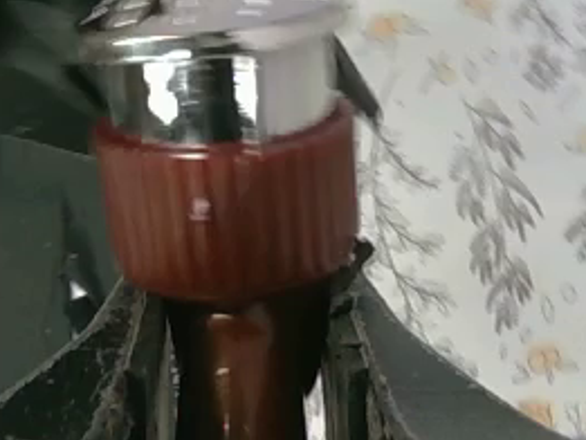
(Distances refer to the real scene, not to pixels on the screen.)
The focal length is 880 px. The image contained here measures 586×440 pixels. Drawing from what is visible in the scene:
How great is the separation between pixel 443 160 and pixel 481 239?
0.136ft

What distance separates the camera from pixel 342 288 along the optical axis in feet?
0.420

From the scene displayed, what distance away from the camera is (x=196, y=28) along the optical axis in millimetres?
106

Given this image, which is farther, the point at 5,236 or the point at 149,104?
the point at 5,236

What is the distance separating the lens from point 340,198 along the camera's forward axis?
11.9cm

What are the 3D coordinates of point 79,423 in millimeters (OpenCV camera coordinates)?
(-20, 19, 83)

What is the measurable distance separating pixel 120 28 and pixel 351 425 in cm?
5.5

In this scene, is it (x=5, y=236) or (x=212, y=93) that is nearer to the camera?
(x=212, y=93)

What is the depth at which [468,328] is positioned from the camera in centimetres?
39.9

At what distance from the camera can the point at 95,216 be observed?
18.52 inches

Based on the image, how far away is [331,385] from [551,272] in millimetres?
300

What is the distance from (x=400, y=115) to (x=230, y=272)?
327mm

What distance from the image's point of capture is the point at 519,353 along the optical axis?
0.390 metres

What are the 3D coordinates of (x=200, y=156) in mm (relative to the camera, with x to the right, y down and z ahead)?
(-11, -8, 108)

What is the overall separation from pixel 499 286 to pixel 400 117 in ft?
0.307

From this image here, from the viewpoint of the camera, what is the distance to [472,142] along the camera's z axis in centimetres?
41.3

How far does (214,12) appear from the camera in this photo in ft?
0.352

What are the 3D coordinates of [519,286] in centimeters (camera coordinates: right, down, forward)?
(10.0, 2.9, 39.5)

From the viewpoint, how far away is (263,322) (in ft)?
0.387

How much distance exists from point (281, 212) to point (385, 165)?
1.047 feet
